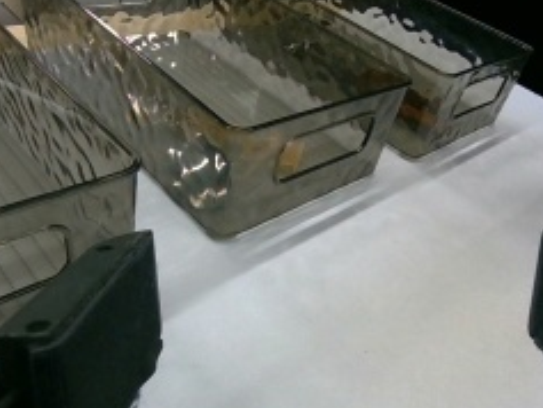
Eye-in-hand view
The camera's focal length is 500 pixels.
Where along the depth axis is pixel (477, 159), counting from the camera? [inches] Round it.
17 inches
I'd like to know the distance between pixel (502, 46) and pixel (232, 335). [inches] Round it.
15 inches
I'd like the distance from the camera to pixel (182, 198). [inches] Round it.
12 inches
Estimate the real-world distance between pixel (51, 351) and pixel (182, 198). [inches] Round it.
9 inches
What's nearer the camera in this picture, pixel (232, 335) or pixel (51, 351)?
pixel (51, 351)
